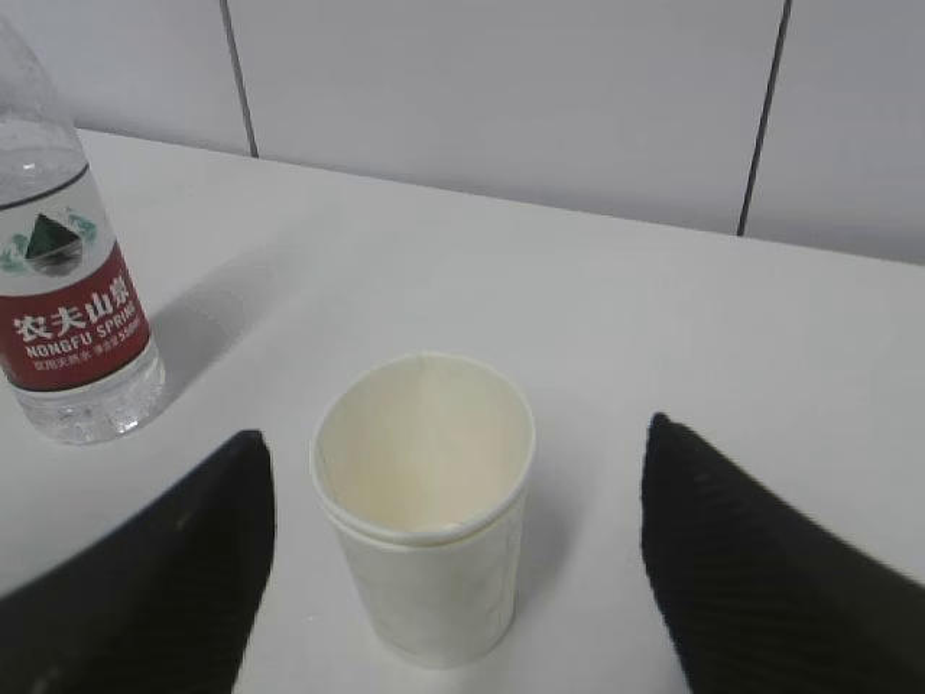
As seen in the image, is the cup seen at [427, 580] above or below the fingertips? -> Below
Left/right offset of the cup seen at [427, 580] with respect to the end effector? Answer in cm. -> 0.8 centimeters left
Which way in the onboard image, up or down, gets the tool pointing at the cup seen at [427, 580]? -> Down
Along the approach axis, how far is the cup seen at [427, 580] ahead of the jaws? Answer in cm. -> About 5.1 centimeters
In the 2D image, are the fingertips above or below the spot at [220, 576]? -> Above
